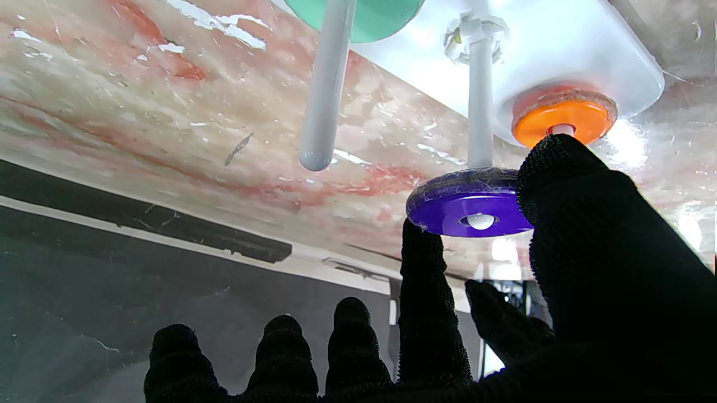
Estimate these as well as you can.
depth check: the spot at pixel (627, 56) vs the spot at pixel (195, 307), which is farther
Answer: the spot at pixel (195, 307)
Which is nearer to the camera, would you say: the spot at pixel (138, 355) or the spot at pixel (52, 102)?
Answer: the spot at pixel (52, 102)
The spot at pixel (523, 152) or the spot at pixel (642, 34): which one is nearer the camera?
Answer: the spot at pixel (642, 34)
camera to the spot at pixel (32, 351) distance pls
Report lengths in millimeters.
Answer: around 355mm
